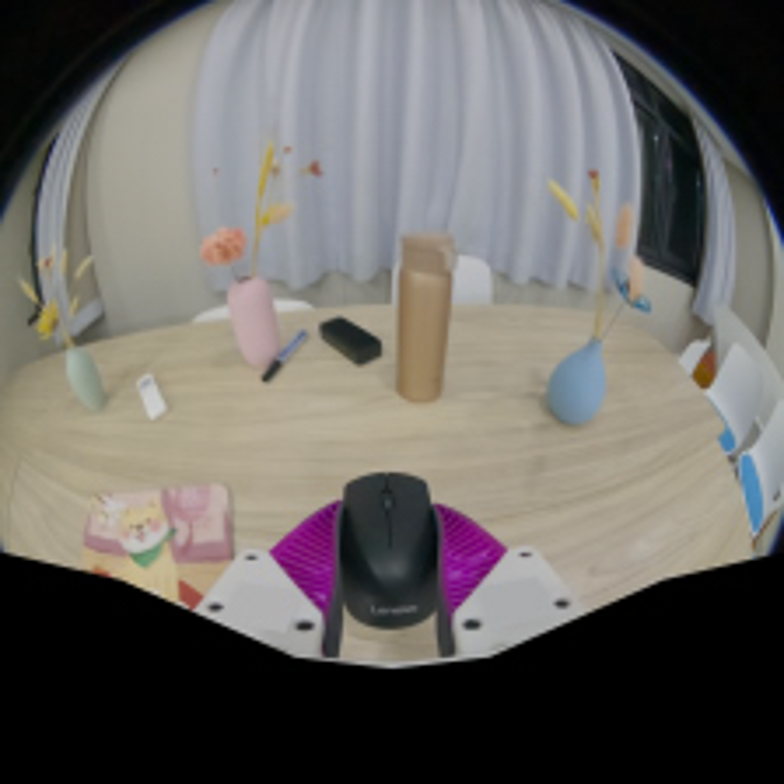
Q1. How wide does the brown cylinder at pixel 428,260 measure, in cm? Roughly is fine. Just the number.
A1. 5

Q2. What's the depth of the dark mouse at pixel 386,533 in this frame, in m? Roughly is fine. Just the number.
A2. 0.11

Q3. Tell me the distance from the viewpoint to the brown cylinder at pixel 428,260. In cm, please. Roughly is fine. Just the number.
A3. 30

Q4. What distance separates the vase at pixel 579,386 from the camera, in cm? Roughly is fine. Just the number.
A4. 33

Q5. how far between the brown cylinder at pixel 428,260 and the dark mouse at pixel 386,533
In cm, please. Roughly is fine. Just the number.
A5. 27

